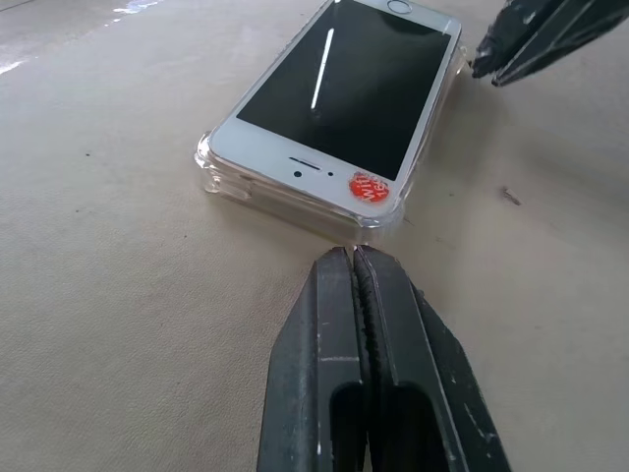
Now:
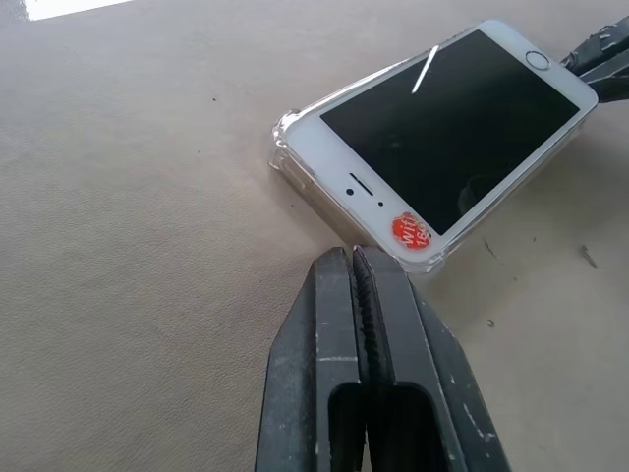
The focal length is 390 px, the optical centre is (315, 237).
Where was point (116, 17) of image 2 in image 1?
out of view
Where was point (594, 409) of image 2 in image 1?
[569, 323]
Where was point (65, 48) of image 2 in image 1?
out of view
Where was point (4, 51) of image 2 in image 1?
out of view
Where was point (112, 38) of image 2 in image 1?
out of view
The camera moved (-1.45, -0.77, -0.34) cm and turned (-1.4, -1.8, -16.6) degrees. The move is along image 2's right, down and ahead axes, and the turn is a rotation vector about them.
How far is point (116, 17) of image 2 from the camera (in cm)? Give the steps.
Same point in image 1: out of view, so can't triangulate
Depth by eye ~ 13.0 cm
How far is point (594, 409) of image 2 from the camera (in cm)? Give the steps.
Same point in image 1: (569, 323)
Lens distortion: small
Corrected for the turn = (569, 323) rotated by (1.4, 1.8, 16.6) degrees = (550, 386)
Disparity in x = 550 - 594 = -44 px
Pixels from centre = 550 - 315 = 235 px
Depth = (focal length * move right - pixels from centre * move ahead) / disparity = (390 * (-1.45) - 235 * (-0.34)) / (-44) = (-565.5 - (-79.9)) / (-44) = -485.6 / (-44) = 11.0 cm
